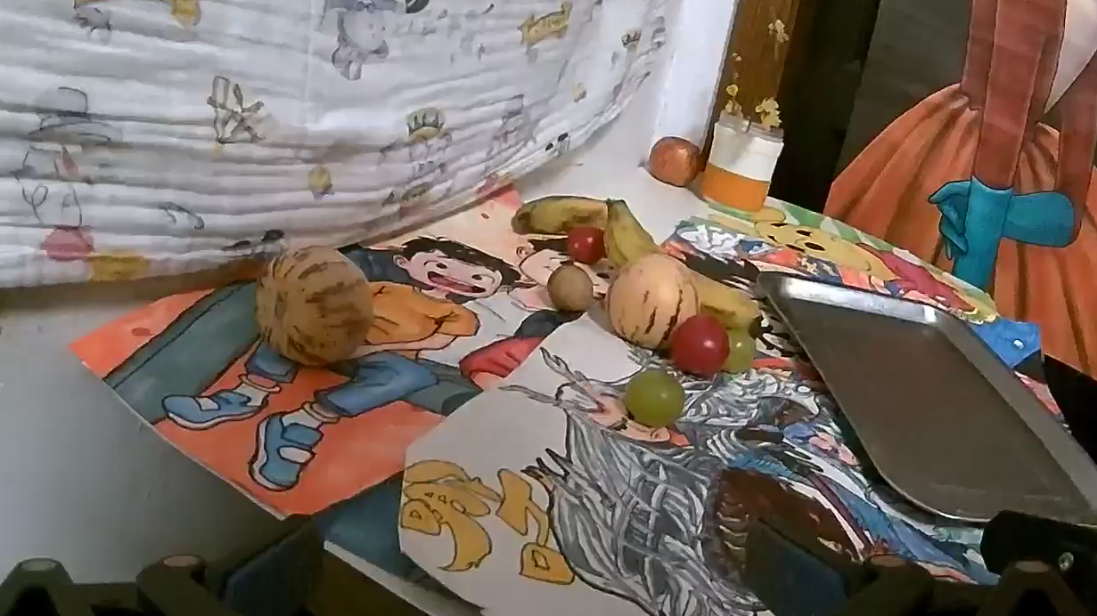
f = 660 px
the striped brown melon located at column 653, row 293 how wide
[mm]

around 52mm

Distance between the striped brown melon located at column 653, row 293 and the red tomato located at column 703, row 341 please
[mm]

around 37mm

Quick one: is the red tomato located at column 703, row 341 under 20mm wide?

no

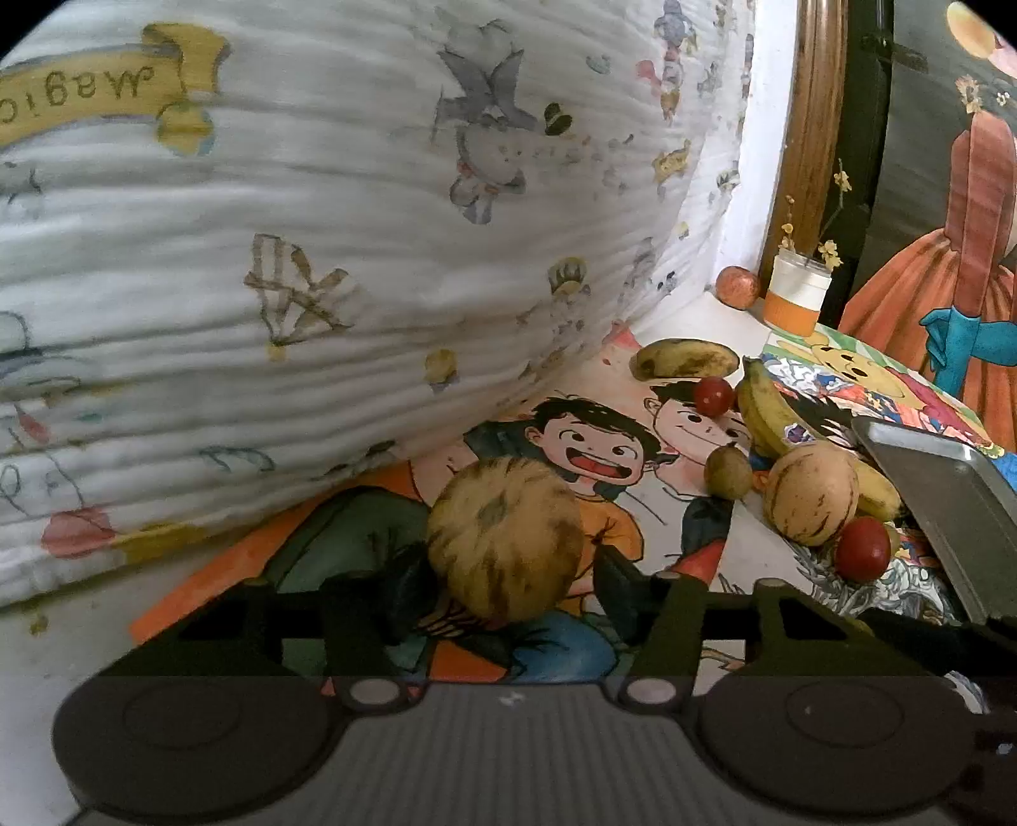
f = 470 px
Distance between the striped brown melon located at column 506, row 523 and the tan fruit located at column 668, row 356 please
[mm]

around 255mm

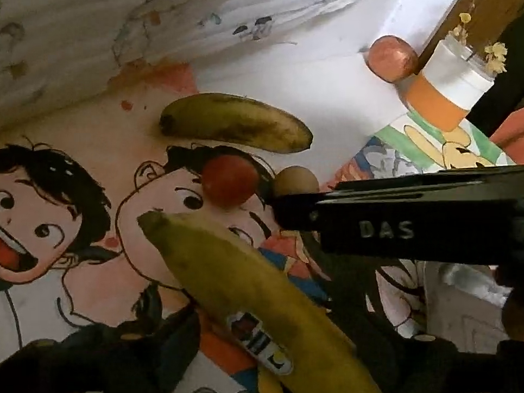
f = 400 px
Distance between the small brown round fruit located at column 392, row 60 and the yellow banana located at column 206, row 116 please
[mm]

around 334mm

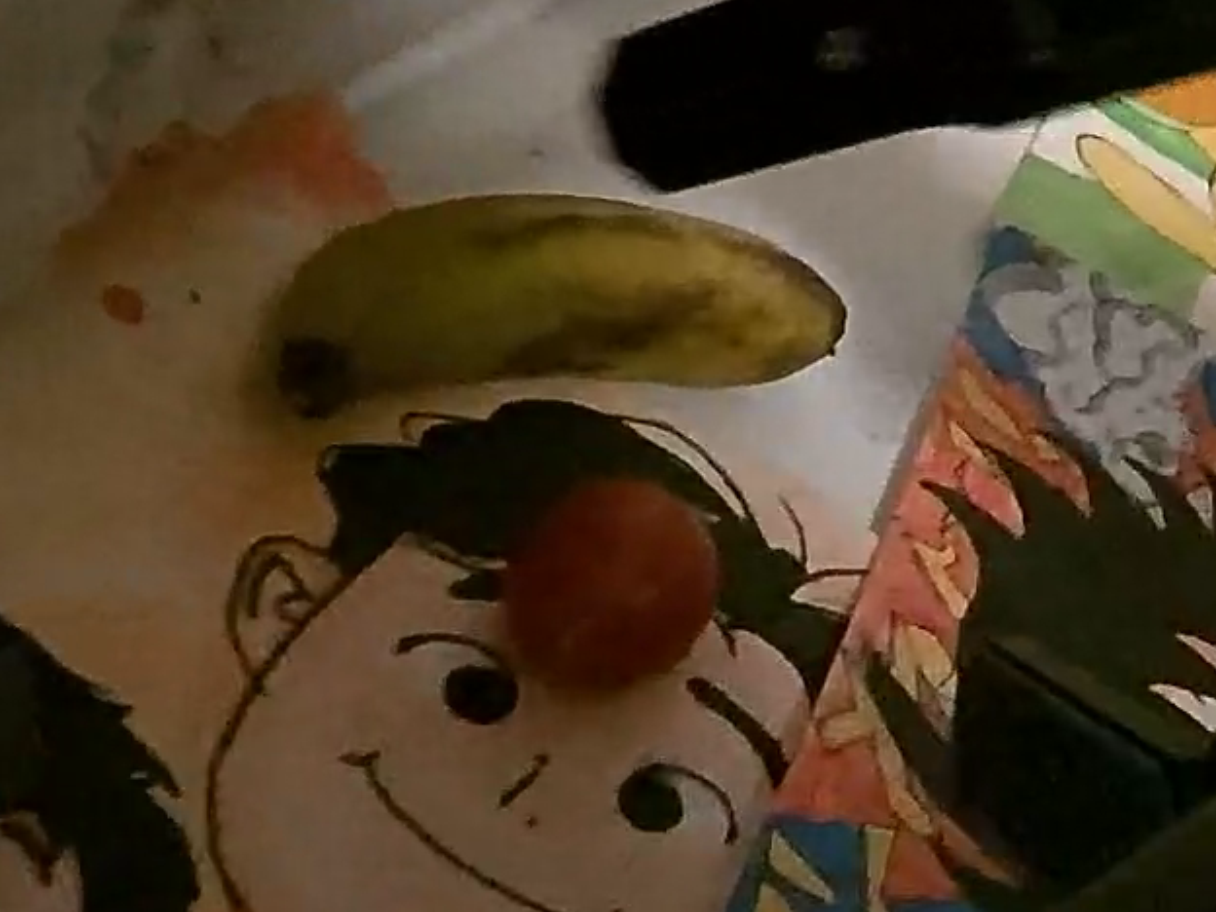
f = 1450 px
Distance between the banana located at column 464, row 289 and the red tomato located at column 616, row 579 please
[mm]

around 52mm

